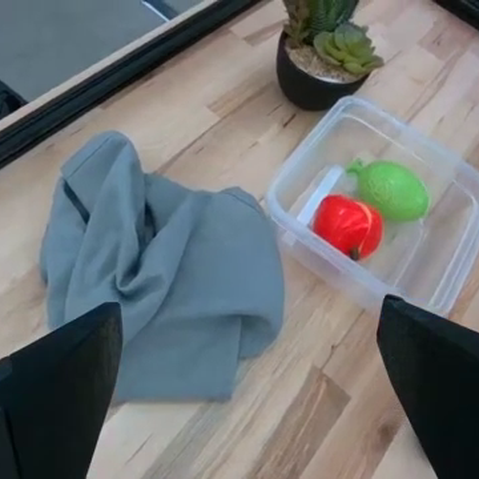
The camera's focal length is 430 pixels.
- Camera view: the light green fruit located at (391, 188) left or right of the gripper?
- The answer is right.
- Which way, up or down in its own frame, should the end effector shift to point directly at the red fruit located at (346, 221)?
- In the gripper frame, the vertical direction toward the red fruit located at (346, 221) is down.
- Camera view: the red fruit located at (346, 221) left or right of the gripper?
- The answer is right.
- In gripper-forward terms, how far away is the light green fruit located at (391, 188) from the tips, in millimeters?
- About 299 mm, forward only.
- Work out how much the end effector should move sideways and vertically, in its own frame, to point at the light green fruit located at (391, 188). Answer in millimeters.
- The gripper should go 160 mm to the right and 32 mm down.
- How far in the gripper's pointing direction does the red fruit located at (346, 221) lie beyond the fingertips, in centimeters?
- Something like 24.8 cm.
